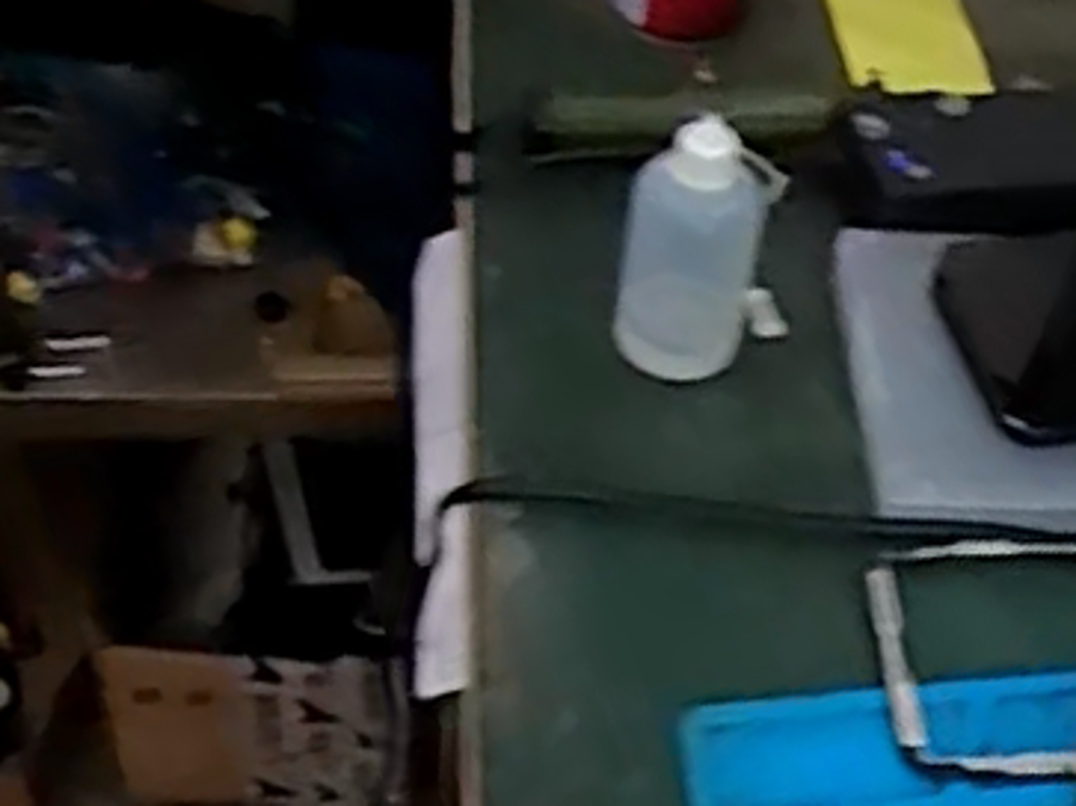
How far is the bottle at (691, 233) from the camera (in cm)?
49.5
